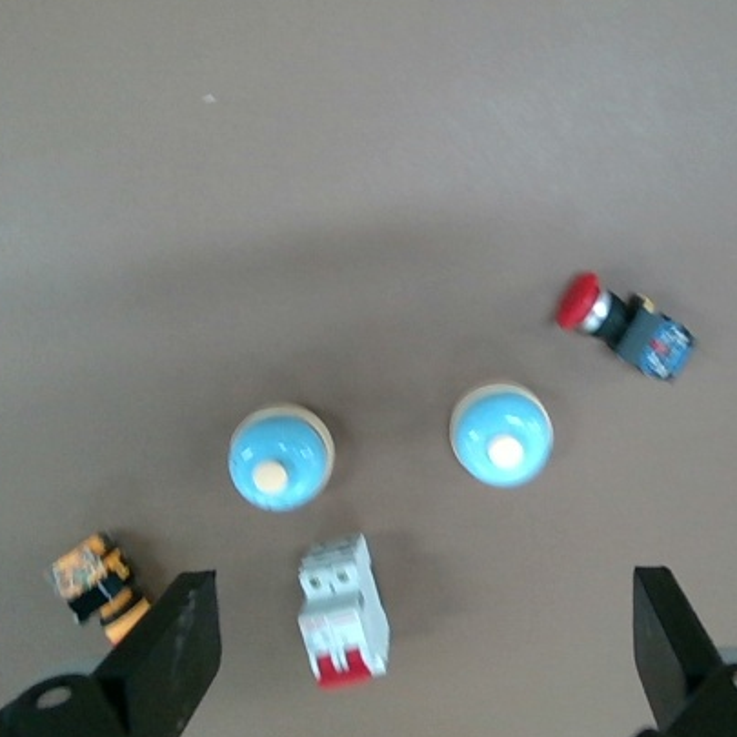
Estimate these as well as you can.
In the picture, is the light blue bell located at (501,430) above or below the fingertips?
Above

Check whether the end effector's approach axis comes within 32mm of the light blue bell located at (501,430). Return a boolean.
False

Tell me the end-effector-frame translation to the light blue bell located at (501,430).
31mm right / 32mm down / 252mm forward

